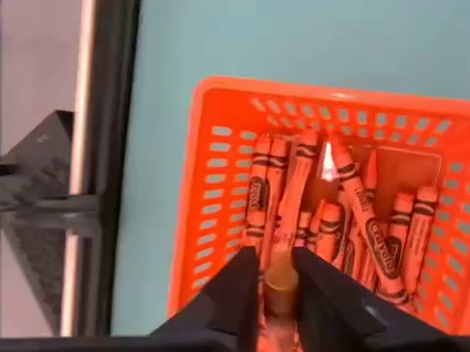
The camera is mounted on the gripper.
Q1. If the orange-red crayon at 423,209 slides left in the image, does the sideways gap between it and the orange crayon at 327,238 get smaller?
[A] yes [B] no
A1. [A]

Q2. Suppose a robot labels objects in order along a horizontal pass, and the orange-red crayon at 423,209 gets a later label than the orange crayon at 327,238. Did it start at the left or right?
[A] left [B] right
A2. [A]

